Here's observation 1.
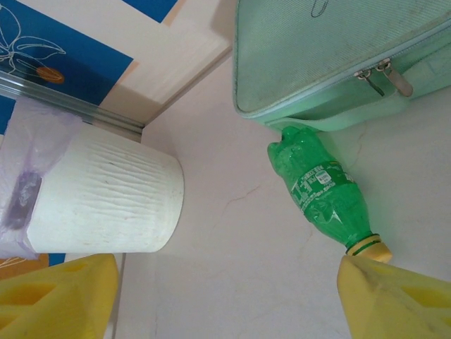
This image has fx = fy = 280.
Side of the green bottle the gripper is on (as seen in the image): left
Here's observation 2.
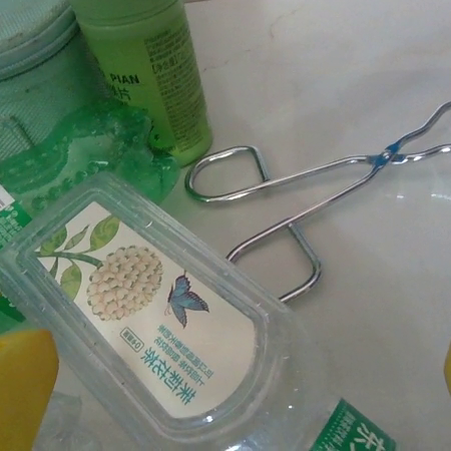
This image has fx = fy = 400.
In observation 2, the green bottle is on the left.
